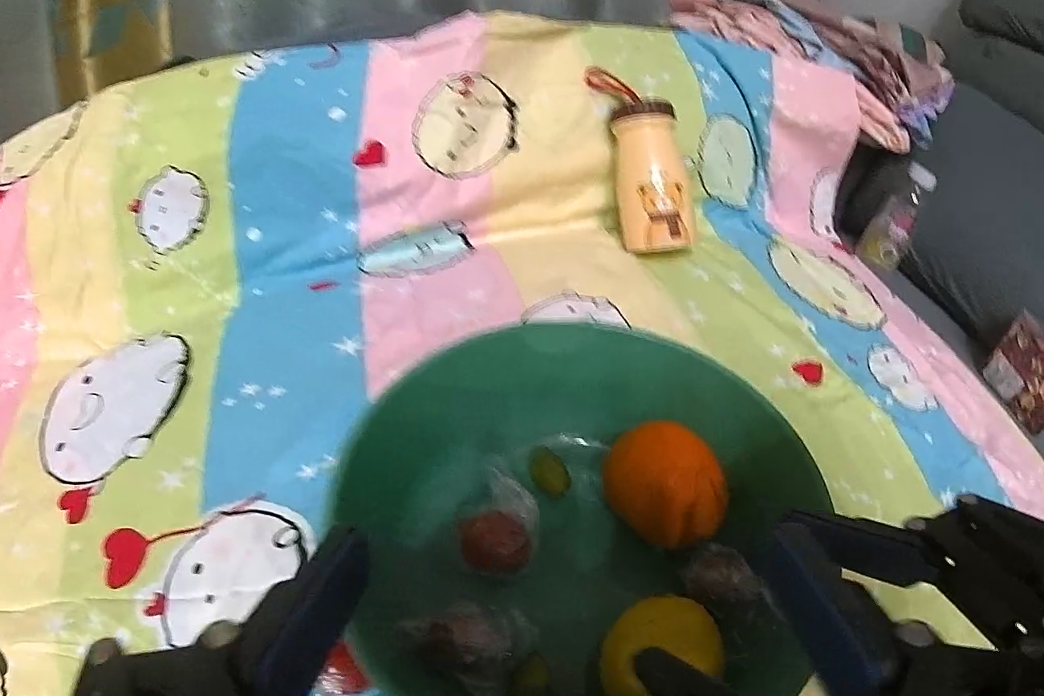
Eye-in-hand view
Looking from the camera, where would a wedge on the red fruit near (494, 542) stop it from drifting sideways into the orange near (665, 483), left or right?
right
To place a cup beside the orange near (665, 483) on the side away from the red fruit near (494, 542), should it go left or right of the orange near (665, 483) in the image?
right
